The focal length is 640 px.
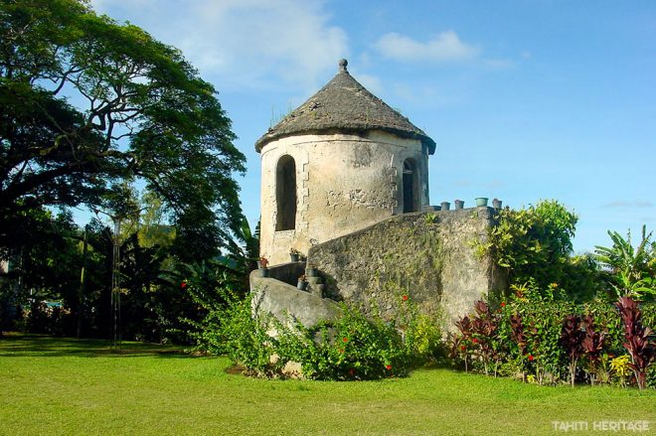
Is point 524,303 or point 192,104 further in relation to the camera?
point 192,104

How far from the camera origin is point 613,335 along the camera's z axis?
34.9 ft

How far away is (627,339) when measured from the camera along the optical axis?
33.9 feet

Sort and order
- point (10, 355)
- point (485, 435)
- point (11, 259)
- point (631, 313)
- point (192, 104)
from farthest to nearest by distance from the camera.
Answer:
1. point (11, 259)
2. point (192, 104)
3. point (10, 355)
4. point (631, 313)
5. point (485, 435)

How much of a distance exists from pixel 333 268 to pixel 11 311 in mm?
19612

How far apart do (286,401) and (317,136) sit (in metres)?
8.44

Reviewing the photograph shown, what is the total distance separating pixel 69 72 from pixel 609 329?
15388 mm

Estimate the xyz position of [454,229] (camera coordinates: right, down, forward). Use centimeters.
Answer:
(278, 26, 1397)

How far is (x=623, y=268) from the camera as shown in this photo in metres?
13.7

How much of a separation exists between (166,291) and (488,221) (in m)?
12.5

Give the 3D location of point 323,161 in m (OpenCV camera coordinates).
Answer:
(-0.11, -1.43, 16.11)

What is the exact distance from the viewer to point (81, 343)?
20547mm

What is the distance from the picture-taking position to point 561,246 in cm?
1430

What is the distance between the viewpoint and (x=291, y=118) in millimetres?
17156

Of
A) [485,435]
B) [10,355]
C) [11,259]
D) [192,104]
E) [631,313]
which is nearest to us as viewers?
[485,435]

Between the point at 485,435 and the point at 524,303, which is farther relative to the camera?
the point at 524,303

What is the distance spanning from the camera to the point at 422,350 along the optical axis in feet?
42.0

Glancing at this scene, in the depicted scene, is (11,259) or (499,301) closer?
(499,301)

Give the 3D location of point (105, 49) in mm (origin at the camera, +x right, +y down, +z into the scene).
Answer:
(-6263, -4764, 17953)

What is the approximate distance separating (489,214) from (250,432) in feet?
25.9

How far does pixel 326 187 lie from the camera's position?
16000 mm

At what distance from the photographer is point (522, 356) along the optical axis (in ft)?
36.6

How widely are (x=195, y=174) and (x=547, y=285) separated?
11194 mm
